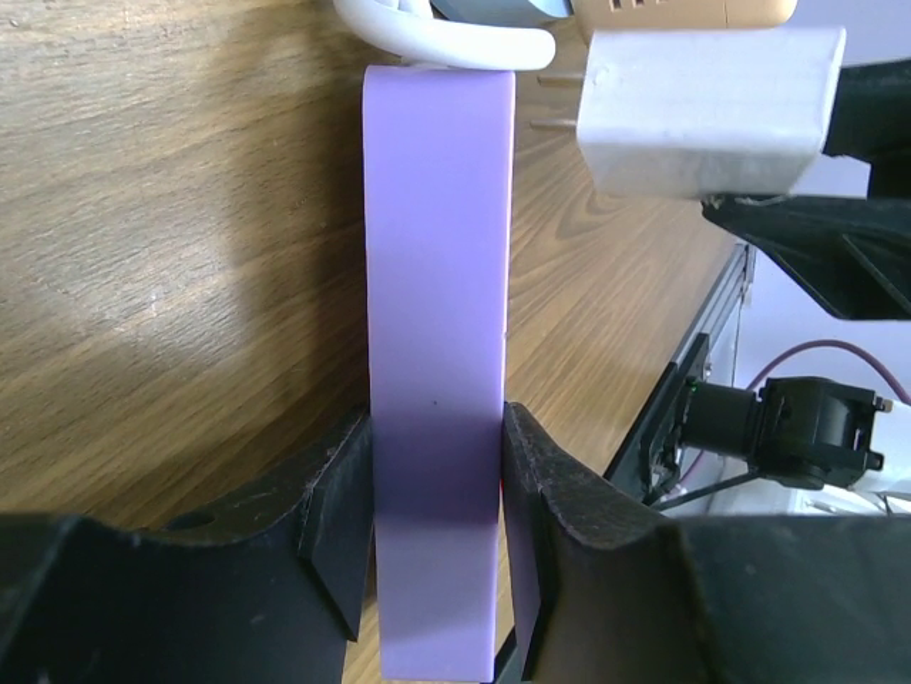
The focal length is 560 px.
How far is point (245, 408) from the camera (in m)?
0.124
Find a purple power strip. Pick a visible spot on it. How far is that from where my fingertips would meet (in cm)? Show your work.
Where the fingertips would meet: pixel (437, 410), depth ≈ 14.9 cm
Purple power strip: pixel (437, 124), depth ≈ 10.7 cm
Ahead = object depth - fingertip depth = 10.7 - 14.9 = -4.2 cm
Right of the fingertips ≈ 0.2 cm
Down from the fingertips ≈ -6.0 cm
Distance = √(ahead² + right² + down²) = √((-4.2)² + 0.2² + (-6.0)²) = 7.3 cm
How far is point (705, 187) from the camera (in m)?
0.154
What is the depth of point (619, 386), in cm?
36.3
